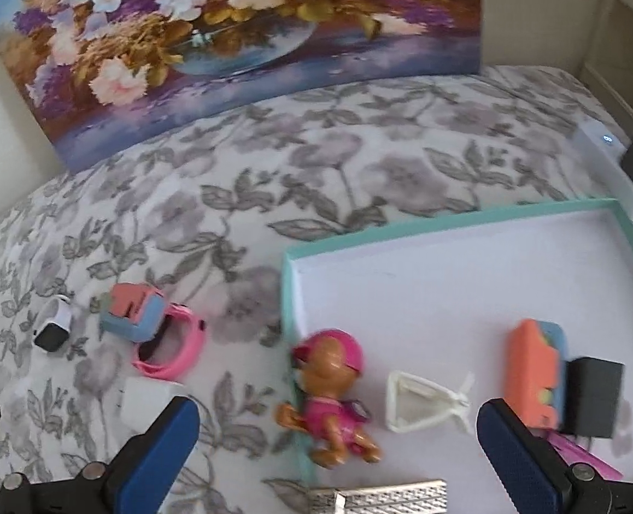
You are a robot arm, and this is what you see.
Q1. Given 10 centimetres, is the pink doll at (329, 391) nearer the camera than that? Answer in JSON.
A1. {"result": false}

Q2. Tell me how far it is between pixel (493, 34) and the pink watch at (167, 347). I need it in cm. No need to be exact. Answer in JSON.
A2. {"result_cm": 57}

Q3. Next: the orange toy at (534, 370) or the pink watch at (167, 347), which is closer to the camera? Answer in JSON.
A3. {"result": "orange toy"}

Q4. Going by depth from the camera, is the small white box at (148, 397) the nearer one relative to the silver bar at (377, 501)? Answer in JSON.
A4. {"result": false}

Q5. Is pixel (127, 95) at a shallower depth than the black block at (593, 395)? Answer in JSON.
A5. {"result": false}

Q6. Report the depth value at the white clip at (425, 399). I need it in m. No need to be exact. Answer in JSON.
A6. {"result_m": 0.15}

